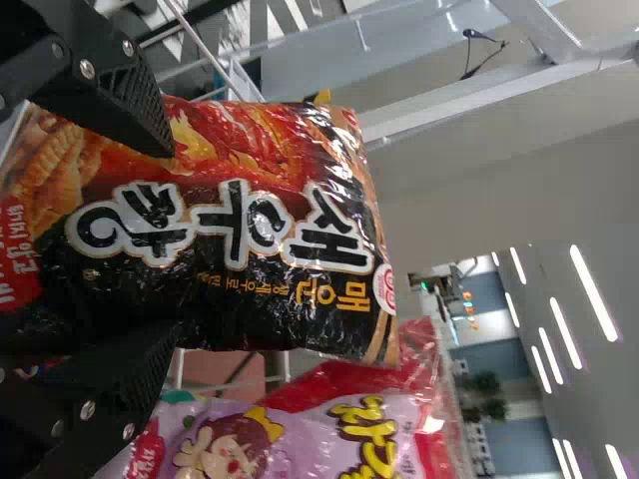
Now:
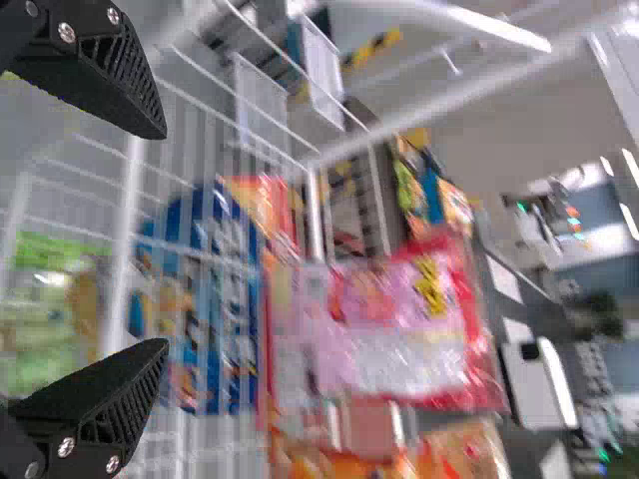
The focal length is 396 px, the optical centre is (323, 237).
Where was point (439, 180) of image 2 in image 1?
hidden
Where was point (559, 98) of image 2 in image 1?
[477, 182]
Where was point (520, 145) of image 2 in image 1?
[437, 224]
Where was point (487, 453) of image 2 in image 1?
out of view
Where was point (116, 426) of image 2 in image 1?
on the gripper
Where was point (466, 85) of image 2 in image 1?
[443, 92]
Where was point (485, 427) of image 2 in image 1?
out of view
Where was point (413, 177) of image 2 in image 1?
hidden
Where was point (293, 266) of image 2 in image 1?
hidden
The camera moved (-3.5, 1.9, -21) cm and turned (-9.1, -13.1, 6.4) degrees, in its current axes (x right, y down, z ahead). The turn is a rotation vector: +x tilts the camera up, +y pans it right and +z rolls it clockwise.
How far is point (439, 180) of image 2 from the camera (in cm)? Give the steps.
Match in image 1: hidden, so can't triangulate
Estimated depth ≈ 145.8 cm
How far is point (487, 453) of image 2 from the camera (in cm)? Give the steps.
Match in image 1: out of view, so can't triangulate
Estimated depth ≈ 32.0 cm
